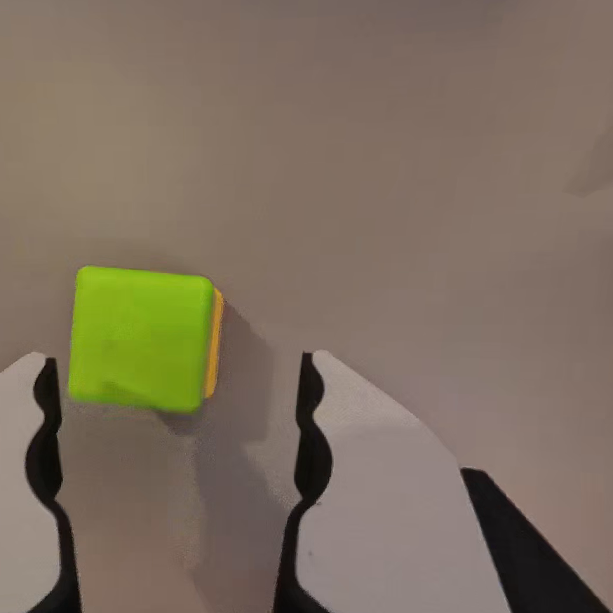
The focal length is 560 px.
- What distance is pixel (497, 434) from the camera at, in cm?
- 26.3 cm
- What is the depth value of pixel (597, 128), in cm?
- 27.2 cm
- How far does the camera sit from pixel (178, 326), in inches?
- 6.5 in
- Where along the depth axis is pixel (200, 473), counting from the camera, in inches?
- 9.6 in
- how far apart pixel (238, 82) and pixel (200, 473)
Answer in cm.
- 16.9 cm
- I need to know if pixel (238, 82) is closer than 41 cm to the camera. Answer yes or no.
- yes
